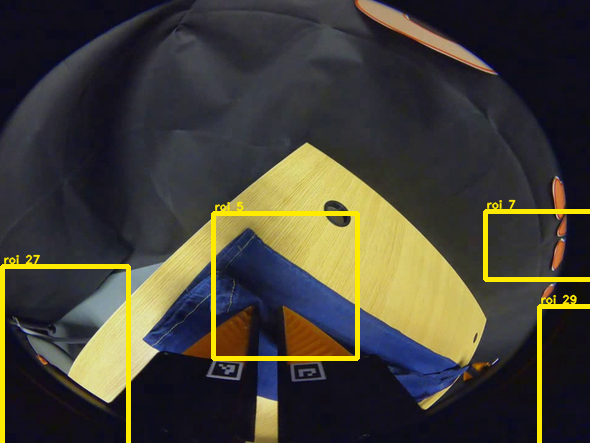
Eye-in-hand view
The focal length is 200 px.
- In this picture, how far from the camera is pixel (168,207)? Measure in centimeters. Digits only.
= 59.6
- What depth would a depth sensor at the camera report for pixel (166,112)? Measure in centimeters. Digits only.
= 32.4
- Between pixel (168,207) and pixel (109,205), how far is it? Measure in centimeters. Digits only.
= 22.6
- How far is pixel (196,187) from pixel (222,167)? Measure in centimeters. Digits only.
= 12.7
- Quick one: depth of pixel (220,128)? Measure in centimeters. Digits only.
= 40.5
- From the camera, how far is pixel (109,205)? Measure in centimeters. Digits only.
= 40.0
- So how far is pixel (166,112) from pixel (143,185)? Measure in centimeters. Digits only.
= 28.2
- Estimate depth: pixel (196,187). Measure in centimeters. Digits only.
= 55.2
